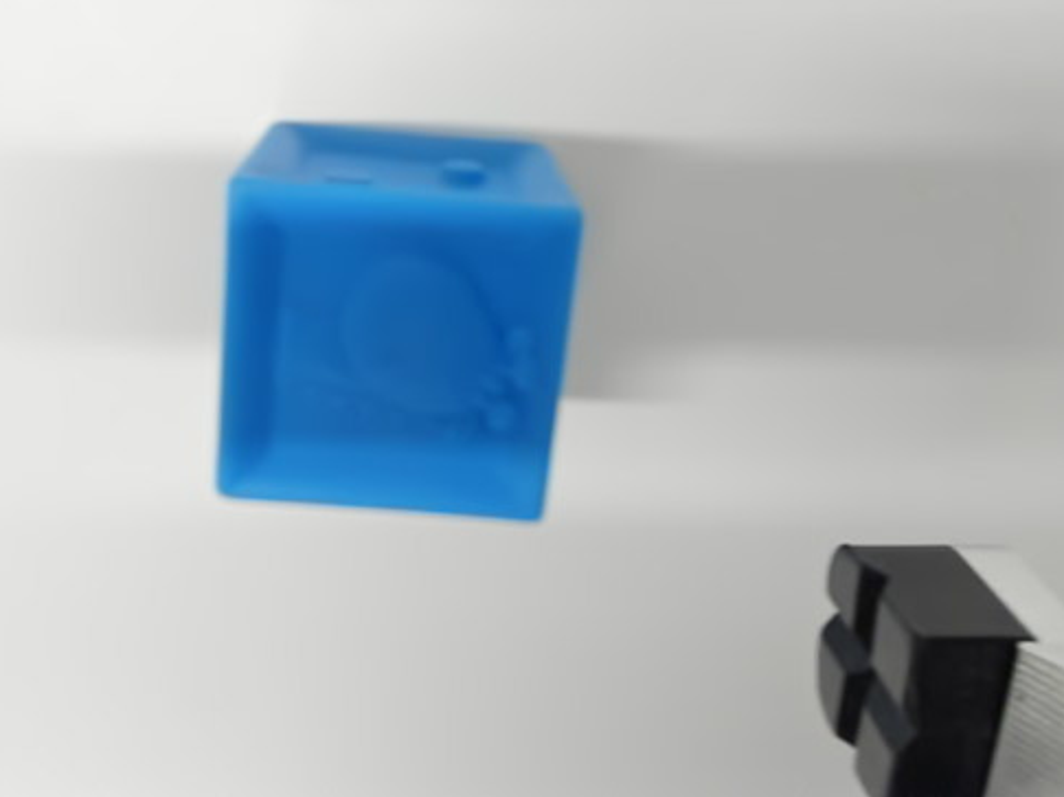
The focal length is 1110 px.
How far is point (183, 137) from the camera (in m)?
0.21
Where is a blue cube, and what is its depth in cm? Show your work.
Position in the image: (402, 282)
Opposite edges: (227, 306), (566, 333)
Size in the image = √((566 − 227)² + (333 − 306)²) = 340 px
Physical size ≈ 5.2 cm
Distance from the camera = focal length × physical size / size in the image = 1110 × 5.2 / 340 = 17.0 cm
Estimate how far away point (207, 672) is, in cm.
24.6
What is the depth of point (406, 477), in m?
0.17
